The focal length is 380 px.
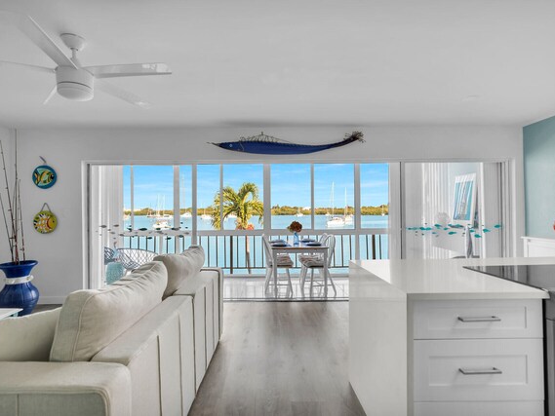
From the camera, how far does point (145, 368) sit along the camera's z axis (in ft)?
4.81

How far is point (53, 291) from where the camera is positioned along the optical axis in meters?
5.13

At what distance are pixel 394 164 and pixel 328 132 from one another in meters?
1.10

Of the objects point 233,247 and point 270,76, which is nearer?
point 270,76

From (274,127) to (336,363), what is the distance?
3.31 meters

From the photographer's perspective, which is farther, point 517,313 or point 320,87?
point 320,87

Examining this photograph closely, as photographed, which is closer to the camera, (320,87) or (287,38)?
(287,38)

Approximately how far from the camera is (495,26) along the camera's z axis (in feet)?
8.04

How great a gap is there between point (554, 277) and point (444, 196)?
13.8 ft

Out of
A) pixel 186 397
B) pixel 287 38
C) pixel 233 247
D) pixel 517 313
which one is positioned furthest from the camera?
pixel 233 247

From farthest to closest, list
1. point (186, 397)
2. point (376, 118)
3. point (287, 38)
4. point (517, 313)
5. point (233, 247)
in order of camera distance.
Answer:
point (233, 247) → point (376, 118) → point (287, 38) → point (186, 397) → point (517, 313)

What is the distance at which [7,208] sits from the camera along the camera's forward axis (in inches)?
198

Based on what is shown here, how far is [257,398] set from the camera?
2.45 metres

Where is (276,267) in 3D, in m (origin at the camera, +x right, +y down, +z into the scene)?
(-0.02, 0.80, 5.16)

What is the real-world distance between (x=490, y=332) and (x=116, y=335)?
1488 millimetres

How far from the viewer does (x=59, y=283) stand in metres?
5.14

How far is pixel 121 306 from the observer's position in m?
1.51

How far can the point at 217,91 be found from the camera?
12.0 feet

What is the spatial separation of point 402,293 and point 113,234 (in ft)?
17.2

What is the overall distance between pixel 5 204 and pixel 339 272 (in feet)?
18.0

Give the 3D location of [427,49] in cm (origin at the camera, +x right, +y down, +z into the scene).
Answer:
(107, -114, 276)

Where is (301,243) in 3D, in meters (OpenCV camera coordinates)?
(0.34, 0.50, 5.44)

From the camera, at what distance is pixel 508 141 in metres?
5.40
